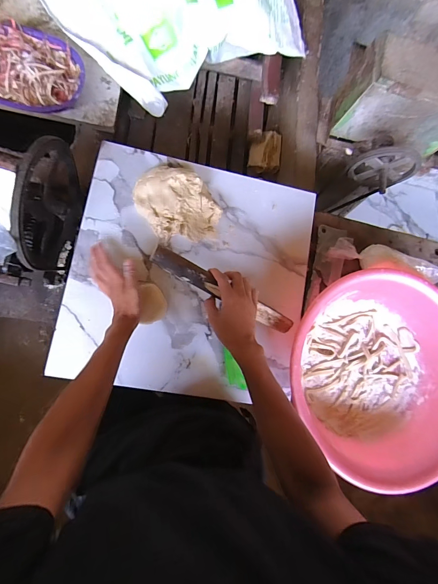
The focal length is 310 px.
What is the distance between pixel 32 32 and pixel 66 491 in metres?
1.074

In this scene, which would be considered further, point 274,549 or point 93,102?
point 93,102

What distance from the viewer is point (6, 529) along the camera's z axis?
249 mm

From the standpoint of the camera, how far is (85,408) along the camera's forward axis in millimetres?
399

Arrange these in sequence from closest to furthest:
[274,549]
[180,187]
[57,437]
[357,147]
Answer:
[274,549] < [57,437] < [180,187] < [357,147]

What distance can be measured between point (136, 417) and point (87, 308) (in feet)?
0.798

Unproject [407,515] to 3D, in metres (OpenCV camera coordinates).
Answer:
(1.014, 1.198, 1.643)

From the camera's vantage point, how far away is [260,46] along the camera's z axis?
901 millimetres

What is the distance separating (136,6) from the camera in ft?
2.652

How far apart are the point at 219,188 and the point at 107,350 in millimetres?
424

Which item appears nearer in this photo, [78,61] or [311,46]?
[78,61]

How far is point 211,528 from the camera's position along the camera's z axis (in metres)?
0.267

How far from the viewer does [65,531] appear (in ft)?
0.843

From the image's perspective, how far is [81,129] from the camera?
88.5 centimetres

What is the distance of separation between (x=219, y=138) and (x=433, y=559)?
3.930 ft

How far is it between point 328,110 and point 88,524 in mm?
1134

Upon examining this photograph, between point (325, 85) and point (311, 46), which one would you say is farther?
point (325, 85)

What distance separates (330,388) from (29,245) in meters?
0.695

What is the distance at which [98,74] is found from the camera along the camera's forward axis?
34.77 inches

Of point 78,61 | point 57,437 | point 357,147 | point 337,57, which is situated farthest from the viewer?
point 337,57

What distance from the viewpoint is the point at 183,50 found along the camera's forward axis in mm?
850

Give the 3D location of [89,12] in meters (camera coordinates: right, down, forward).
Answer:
(-0.342, -0.737, 0.805)

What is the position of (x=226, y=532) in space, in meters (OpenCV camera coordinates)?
(0.007, 0.206, 0.264)
